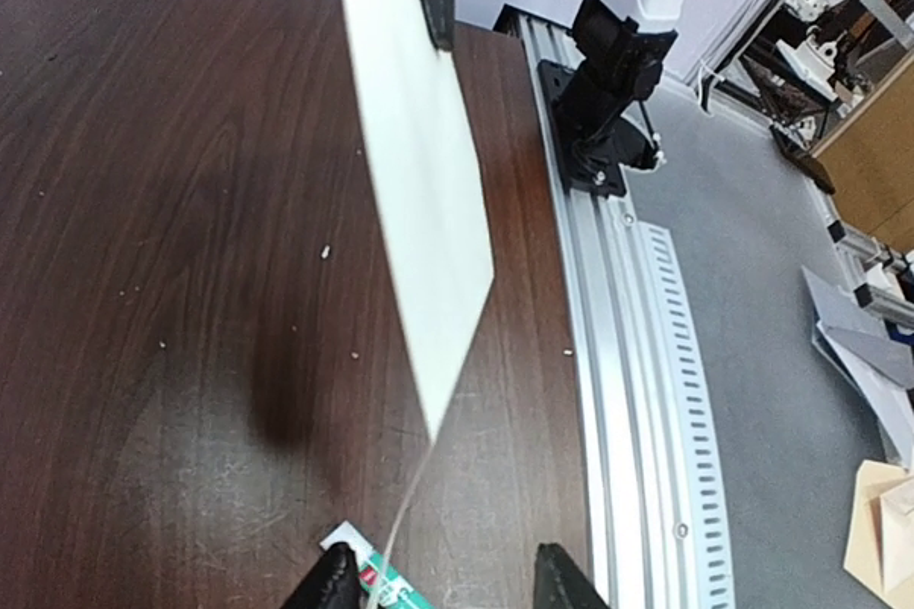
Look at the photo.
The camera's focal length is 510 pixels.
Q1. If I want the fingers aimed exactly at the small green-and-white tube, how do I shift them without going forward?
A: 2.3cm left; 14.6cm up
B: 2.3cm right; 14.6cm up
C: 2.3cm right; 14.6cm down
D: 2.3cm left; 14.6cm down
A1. D

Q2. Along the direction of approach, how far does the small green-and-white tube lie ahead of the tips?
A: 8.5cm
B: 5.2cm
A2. A

